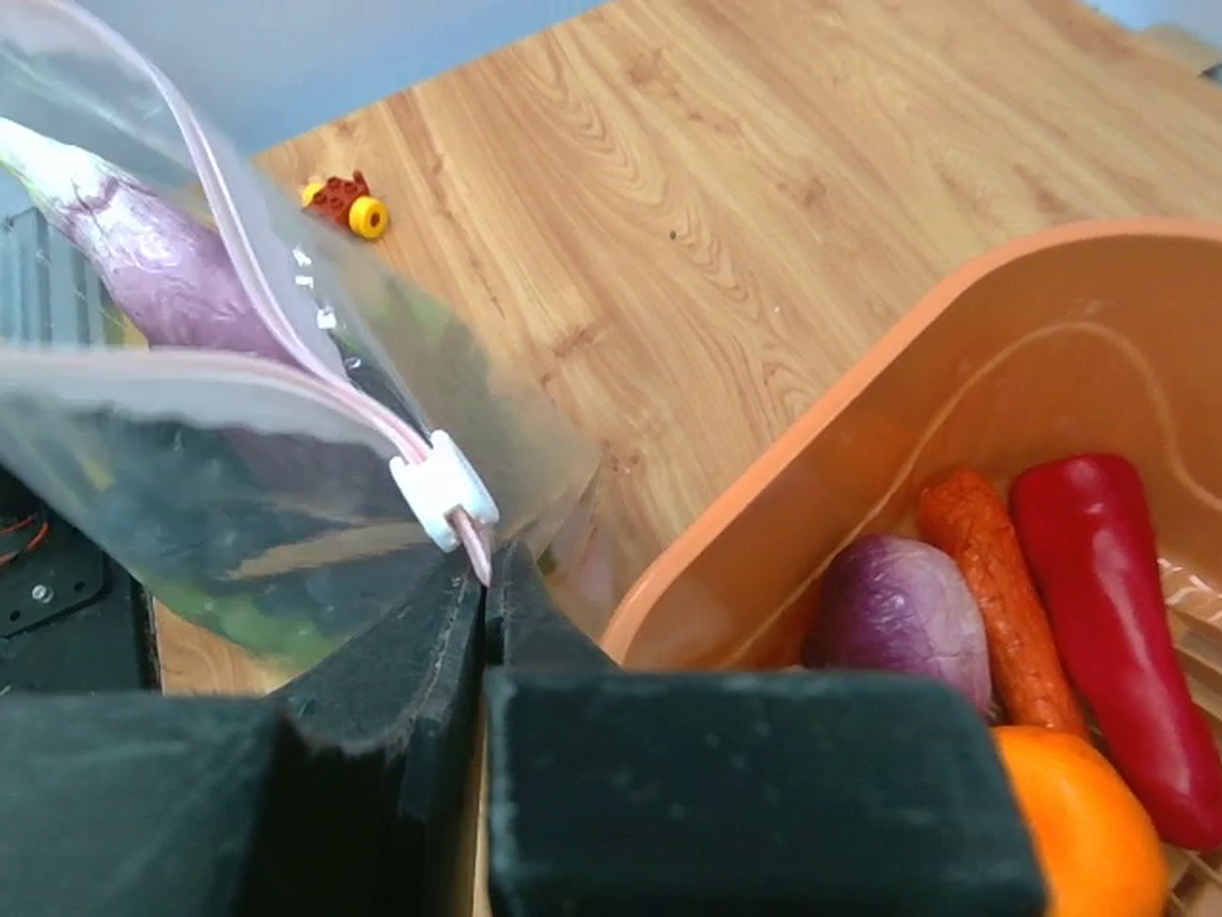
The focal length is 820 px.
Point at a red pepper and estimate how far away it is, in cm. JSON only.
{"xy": [1081, 514], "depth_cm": 30.9}
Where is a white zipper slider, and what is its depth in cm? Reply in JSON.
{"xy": [440, 486], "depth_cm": 12.2}
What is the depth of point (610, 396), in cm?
47.0
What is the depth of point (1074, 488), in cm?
31.2
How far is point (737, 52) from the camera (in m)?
0.607
